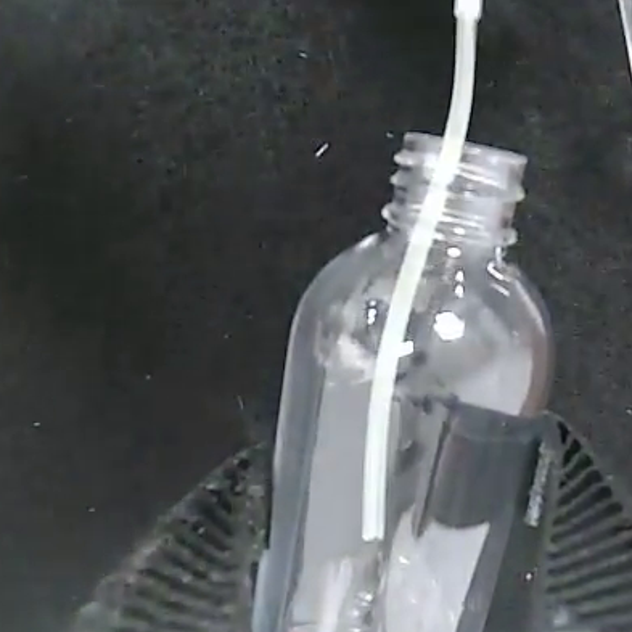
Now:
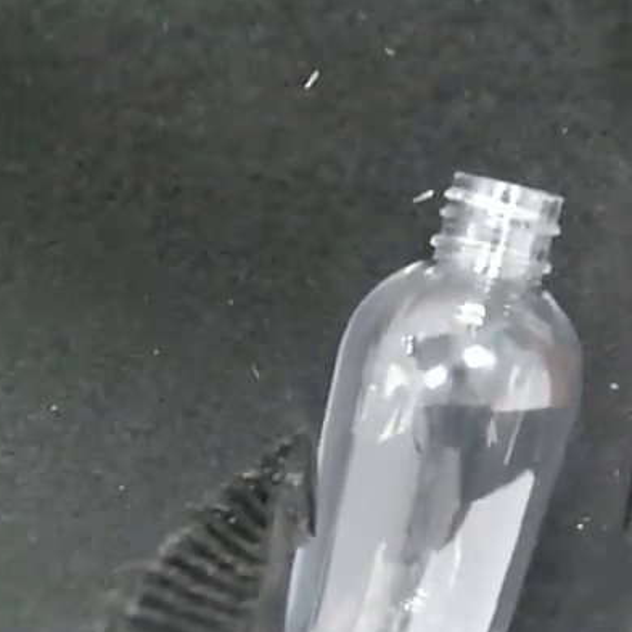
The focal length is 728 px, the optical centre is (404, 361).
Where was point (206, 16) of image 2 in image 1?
[237, 89]
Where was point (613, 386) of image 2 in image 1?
hidden
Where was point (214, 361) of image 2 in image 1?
[202, 389]
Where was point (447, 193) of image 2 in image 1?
moved
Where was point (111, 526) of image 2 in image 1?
[74, 551]
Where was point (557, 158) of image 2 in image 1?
[522, 238]
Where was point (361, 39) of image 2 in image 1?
[367, 123]
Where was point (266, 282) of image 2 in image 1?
[260, 320]
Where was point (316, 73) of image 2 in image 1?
[326, 145]
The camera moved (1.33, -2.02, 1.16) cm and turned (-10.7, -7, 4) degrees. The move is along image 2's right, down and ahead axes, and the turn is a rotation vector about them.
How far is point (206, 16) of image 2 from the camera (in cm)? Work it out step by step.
Match in image 1: (237, 89)
Lens distortion: small
Corrected for the turn = (237, 89) rotated by (10.7, 7, -4) degrees = (293, -60)
Disparity in x = 293 − 206 = 87 px
Pixels from centre = 293 − 404 = -111 px
Depth = (focal length × move right − pixels from centre × move ahead) / disparity = (728 × 1.33 − (-111) × 1.16) / 87 = (968.24 − (-128.76)) / 87 = 1097 / 87 = 12.6 cm
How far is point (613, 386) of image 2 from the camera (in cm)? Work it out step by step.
Match in image 1: hidden, so can't triangulate
Estimated depth ≈ 14.5 cm
